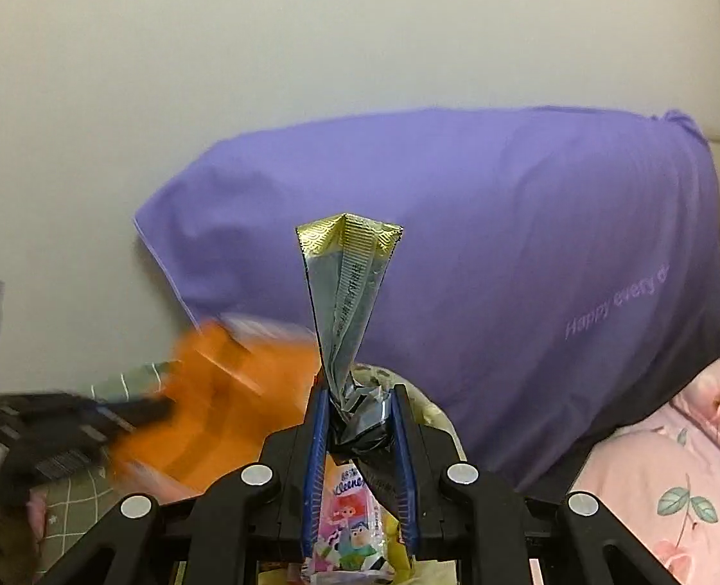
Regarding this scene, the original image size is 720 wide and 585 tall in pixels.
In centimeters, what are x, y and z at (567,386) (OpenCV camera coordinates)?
(28.0, 12.6, 47.0)

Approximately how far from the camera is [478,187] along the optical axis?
1.245 ft

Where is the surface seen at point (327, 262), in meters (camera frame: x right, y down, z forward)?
(-0.009, -0.008, 0.109)

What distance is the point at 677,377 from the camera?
22.87 inches

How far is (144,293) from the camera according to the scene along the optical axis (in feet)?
1.332

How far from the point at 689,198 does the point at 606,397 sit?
42.5 centimetres

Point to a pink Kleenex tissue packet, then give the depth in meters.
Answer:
(349, 537), 0.217 meters

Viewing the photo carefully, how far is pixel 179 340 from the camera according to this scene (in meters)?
0.444

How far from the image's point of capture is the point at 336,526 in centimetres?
22.3

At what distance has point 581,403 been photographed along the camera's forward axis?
1.521ft

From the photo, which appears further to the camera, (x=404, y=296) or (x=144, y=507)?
(x=404, y=296)

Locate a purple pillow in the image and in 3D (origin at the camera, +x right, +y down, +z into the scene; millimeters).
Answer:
(483, 280), at (124, -12, 384)

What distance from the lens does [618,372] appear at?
0.477 meters

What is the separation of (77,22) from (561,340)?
67.1cm

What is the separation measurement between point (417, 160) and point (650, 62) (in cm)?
73.0

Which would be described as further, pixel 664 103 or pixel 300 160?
pixel 664 103

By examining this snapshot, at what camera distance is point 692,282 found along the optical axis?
0.553 m

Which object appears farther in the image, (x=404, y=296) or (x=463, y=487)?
(x=404, y=296)

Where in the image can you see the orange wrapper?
(220, 409)
